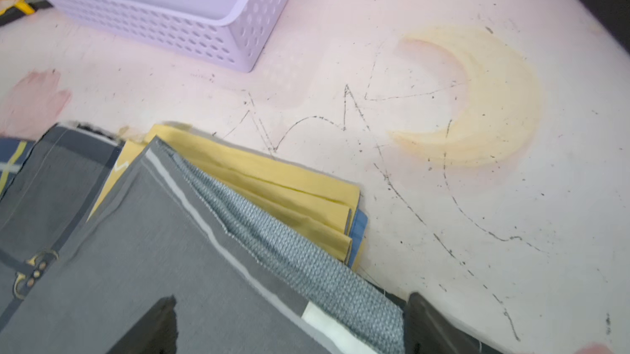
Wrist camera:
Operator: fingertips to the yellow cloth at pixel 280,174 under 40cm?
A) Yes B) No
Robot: A) Yes
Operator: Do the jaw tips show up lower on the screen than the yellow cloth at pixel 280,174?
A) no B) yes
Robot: B) yes
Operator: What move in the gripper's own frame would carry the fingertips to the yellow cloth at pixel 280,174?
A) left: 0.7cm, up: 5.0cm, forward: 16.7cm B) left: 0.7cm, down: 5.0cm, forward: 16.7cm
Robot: B) left: 0.7cm, down: 5.0cm, forward: 16.7cm
